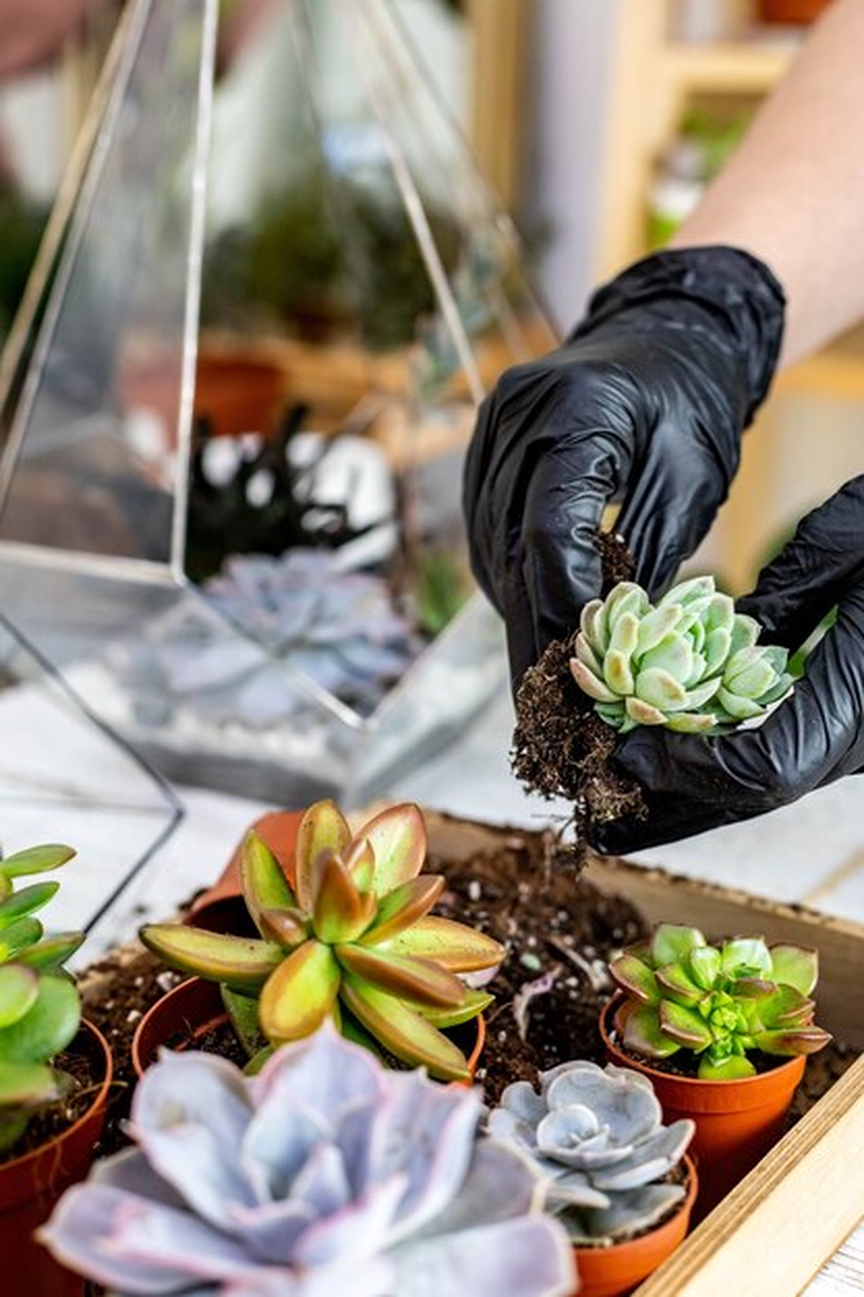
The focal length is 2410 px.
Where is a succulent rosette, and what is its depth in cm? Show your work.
Pixel: (309, 1188)
Edge pixels: (73, 1188), (558, 1225)
Span in pixels = sqrt((558 - 73)^2 + (1225 - 1188)^2) = 486 px
Real span ≈ 9.5 cm
Depth = focal length * real span / span in pixels = 2410 * 9.5 / 486 = 47.1 cm
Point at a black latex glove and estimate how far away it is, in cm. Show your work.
Pixel: (618, 438)
Edge pixels: (498, 608), (746, 255)
Span in pixels = sqrt((746 - 498)^2 + (608 - 255)^2) = 431 px
Real span ≈ 12.9 cm
Depth = focal length * real span / span in pixels = 2410 * 12.9 / 431 = 72.1 cm
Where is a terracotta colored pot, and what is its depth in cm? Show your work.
Pixel: (212, 1016)
Edge pixels: (141, 1020), (485, 1036)
Span in pixels = sqrt((485 - 141)^2 + (1036 - 1020)^2) = 344 px
Real span ≈ 8.4 cm
Depth = focal length * real span / span in pixels = 2410 * 8.4 / 344 = 58.8 cm
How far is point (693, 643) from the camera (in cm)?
57.3
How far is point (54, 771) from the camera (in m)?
0.899
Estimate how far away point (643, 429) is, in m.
0.712
